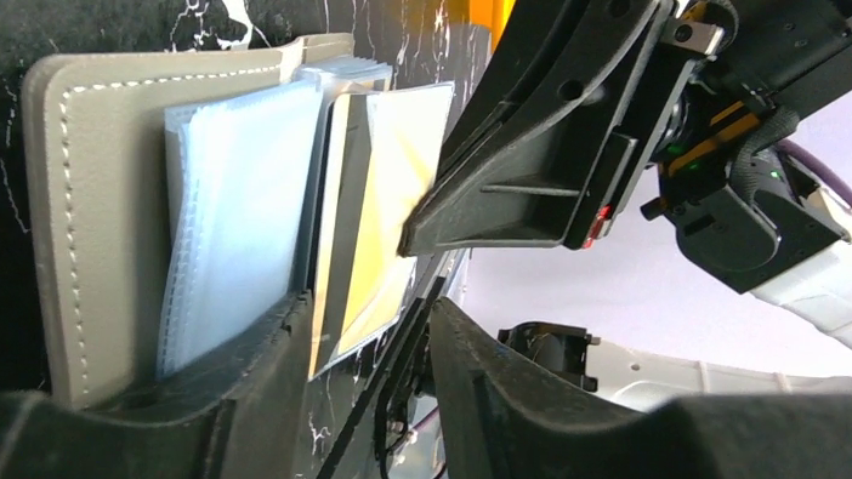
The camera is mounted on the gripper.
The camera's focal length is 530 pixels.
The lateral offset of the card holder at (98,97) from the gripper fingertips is 4 centimetres left.
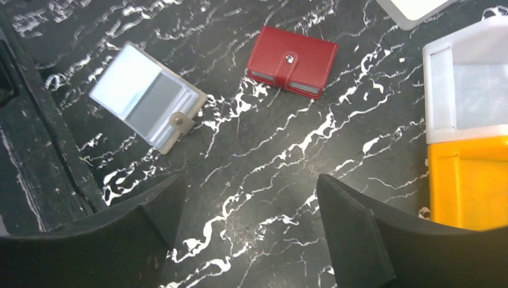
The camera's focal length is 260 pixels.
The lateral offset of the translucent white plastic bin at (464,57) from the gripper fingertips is 26 centimetres right.
